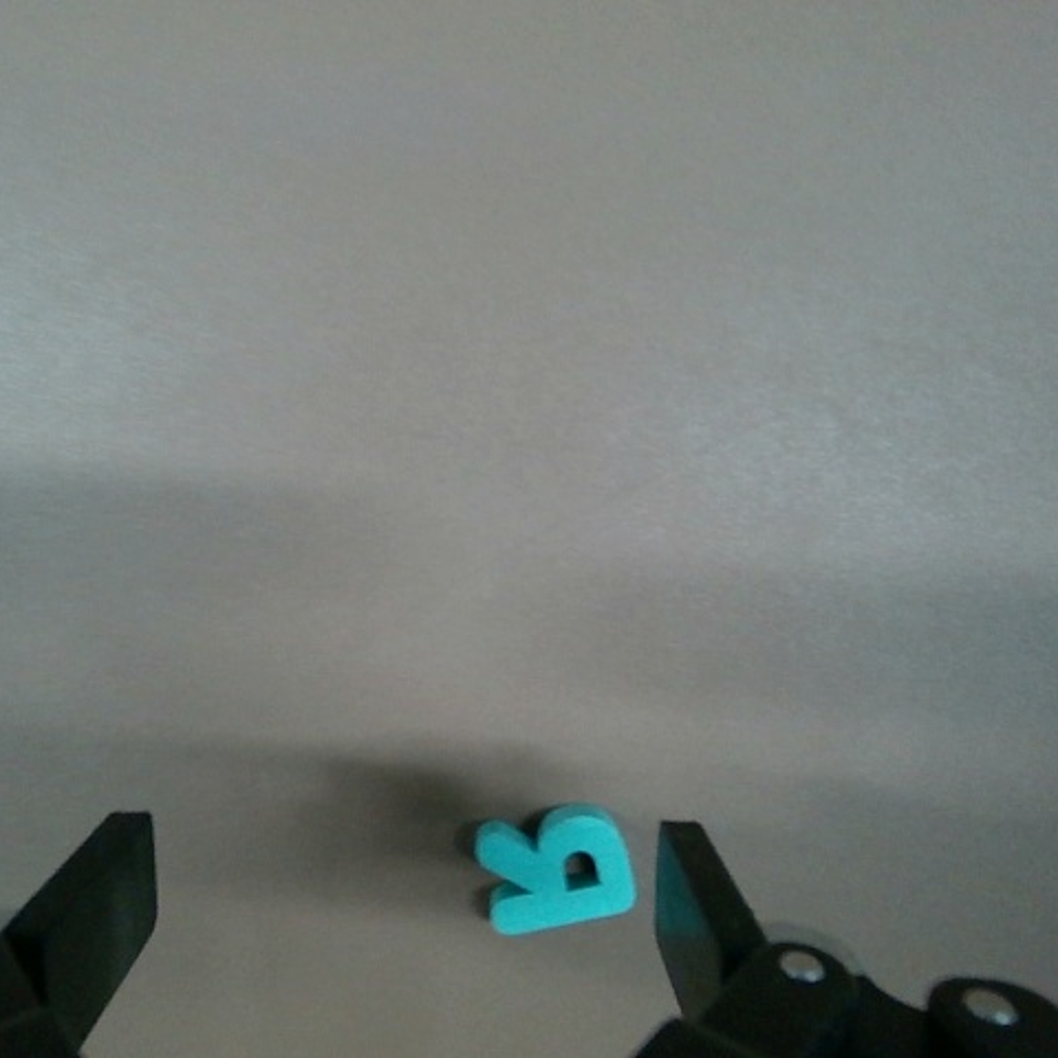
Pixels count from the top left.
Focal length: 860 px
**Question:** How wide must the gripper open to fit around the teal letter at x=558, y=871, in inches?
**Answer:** Around 1.2in.

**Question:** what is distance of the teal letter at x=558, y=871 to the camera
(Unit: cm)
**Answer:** Around 19.7cm.

